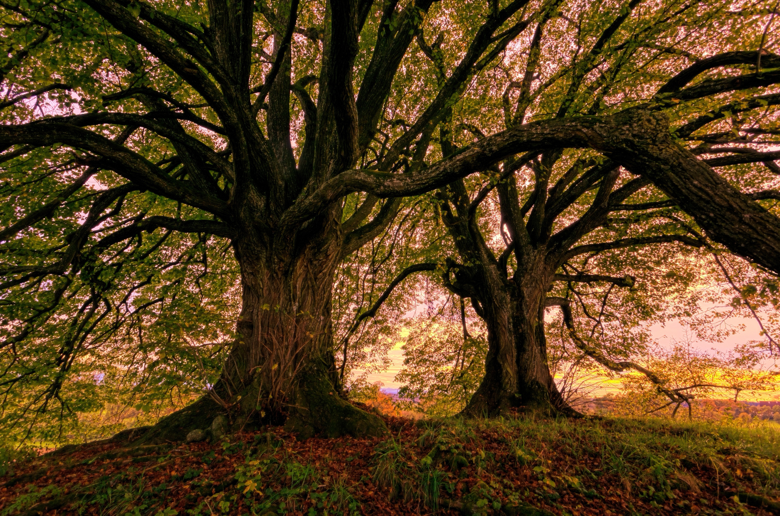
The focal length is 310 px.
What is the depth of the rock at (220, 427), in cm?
416.0
